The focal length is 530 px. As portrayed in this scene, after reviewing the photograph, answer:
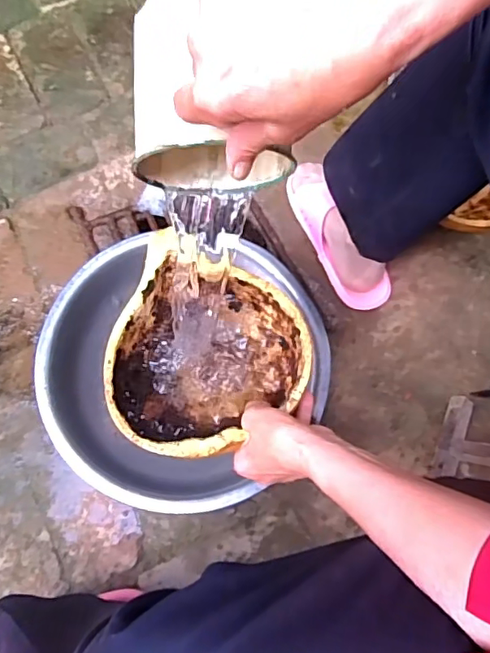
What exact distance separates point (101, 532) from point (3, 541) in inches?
5.02

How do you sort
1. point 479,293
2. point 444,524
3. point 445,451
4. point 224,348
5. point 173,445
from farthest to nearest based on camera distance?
point 479,293 → point 445,451 → point 224,348 → point 173,445 → point 444,524

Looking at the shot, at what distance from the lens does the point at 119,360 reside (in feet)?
1.80

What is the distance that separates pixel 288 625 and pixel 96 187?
71.6 cm

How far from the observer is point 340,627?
28.9 centimetres

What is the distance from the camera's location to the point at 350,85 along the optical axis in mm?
250

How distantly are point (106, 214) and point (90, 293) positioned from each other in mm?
192

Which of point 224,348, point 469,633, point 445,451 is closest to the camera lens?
point 469,633

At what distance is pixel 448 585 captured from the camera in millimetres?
308

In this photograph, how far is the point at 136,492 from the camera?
1.922 feet

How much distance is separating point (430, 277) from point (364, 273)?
0.14 m

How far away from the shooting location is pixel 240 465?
481mm

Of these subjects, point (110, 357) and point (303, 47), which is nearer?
point (303, 47)

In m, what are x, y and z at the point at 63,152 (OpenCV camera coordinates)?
(-0.296, -0.281, 0.845)

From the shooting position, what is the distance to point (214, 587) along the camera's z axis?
1.014 ft

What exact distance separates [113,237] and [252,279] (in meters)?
0.34

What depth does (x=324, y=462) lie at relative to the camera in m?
0.41

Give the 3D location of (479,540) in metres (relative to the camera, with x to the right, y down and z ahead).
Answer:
(0.136, 0.126, 0.315)

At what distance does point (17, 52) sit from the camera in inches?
35.44

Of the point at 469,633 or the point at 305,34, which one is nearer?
the point at 305,34

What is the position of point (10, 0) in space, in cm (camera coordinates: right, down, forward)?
(-42.0, -57.8, 92.9)

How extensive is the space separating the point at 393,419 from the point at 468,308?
7.86 inches

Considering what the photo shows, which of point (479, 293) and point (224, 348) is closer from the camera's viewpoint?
point (224, 348)
